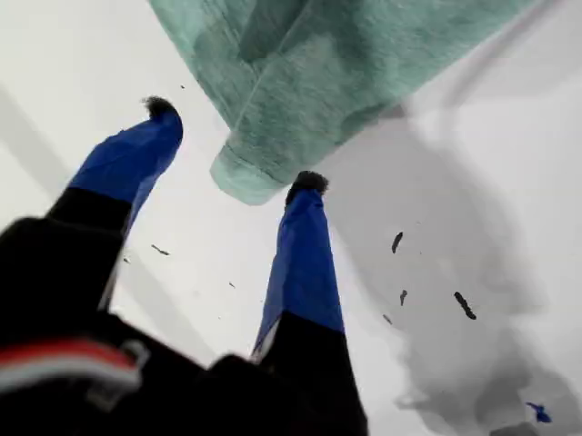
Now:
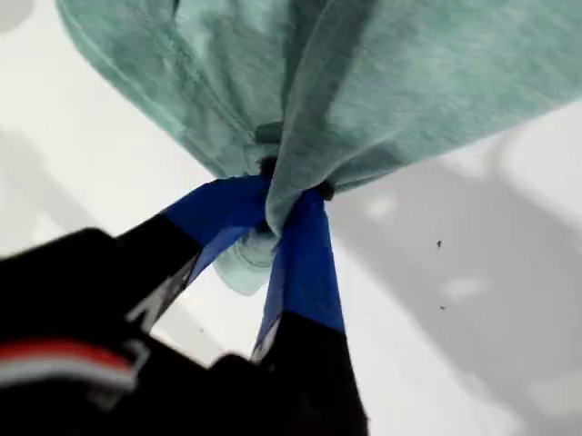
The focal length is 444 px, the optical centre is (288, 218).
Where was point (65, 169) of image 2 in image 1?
out of view
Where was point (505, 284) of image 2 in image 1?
[362, 150]
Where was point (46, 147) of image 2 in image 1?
out of view
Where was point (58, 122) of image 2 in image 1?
out of view
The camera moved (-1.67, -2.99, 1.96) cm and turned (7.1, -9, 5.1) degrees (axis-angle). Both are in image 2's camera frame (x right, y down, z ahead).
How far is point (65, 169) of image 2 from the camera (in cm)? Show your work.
In image 1: out of view, so can't triangulate
Depth ≈ 21.3 cm
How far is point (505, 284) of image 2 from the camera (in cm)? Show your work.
In image 1: (362, 150)
Lens distortion: small
With the camera's turn undone = (362, 150) rotated by (-7.1, 9, -5.1) degrees = (431, 194)
Parallax in y = 194 - 284 = -90 px
Pixels from centre = 194 - 218 = -24 px
Depth = (focal length · move down - pixels from centre · move ahead) / parallax = (444 · (-2.99) - (-24) · 1.96) / (-90) = (-1327.56 - (-47.04)) / (-90) = -1280.52 / (-90) = 14.2 cm
